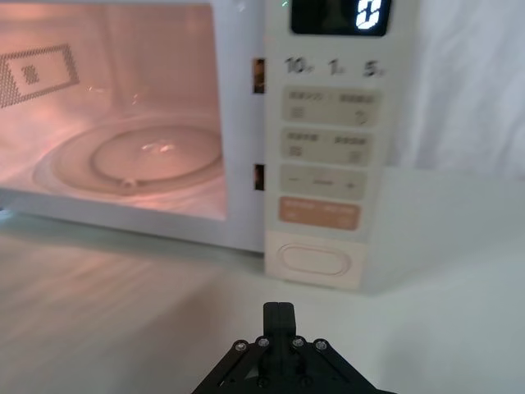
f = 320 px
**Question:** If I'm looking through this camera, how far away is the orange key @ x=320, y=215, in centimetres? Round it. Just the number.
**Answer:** 24

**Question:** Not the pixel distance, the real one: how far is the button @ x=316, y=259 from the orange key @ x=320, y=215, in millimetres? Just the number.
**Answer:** 44

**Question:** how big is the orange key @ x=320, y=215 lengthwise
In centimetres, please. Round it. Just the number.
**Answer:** 6

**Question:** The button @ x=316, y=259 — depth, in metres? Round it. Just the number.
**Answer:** 0.26

